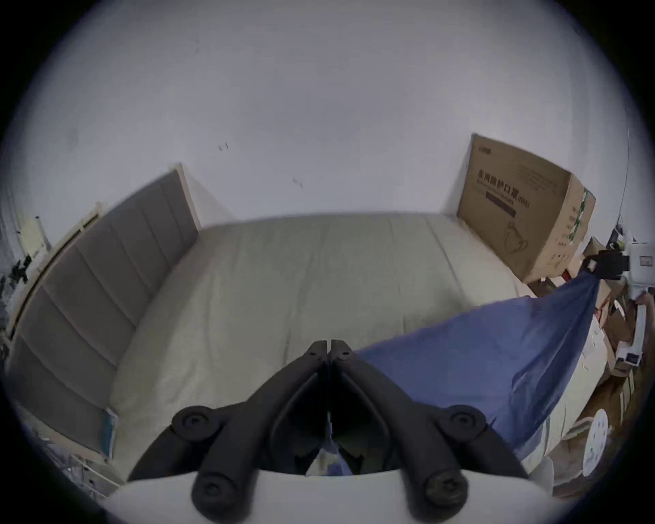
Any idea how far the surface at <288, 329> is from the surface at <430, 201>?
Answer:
95.7 cm
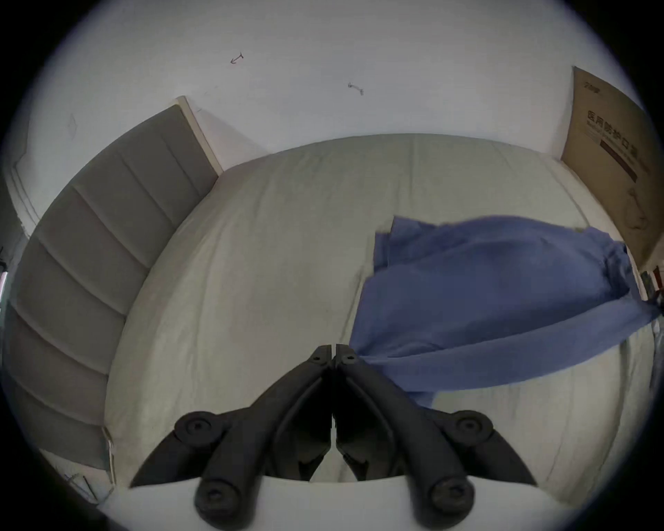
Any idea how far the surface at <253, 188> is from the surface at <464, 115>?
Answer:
69.7 cm
